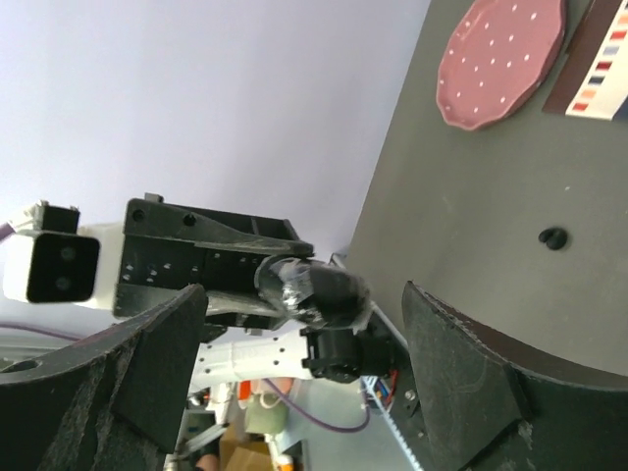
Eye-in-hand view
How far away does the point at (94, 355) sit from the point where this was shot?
Maybe 0.078 m.
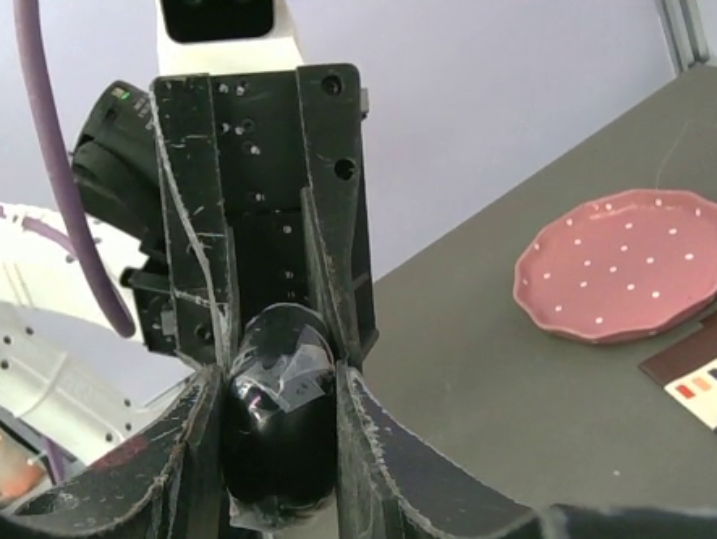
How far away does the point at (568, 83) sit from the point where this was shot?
Maybe 0.851 m.
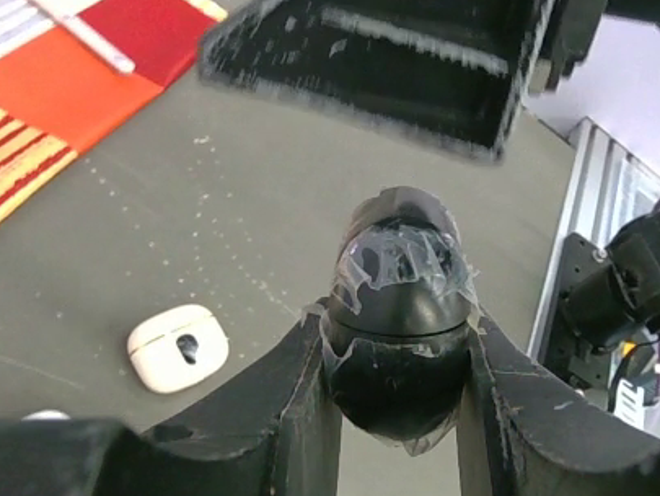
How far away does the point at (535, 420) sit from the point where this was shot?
Maybe 0.078 m.
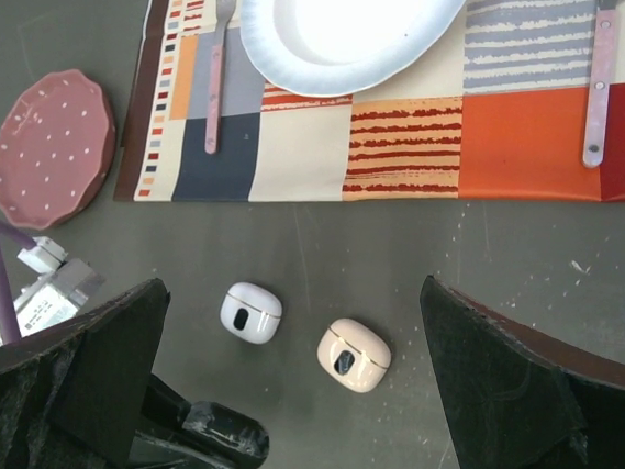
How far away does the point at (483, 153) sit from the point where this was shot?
Maybe 0.328 m.
